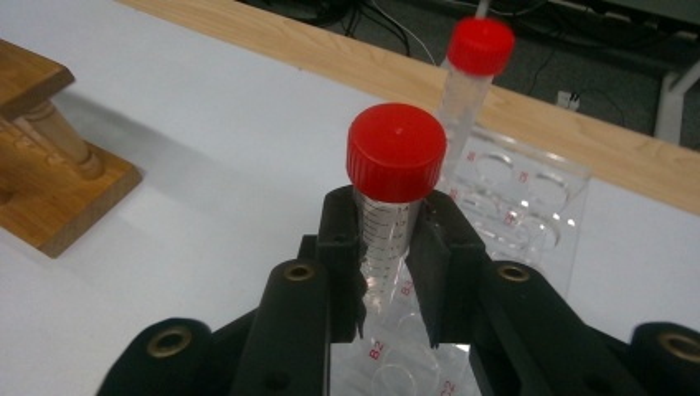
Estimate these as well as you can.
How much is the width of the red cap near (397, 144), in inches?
0.7 in
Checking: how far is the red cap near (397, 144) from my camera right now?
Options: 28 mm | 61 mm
61 mm
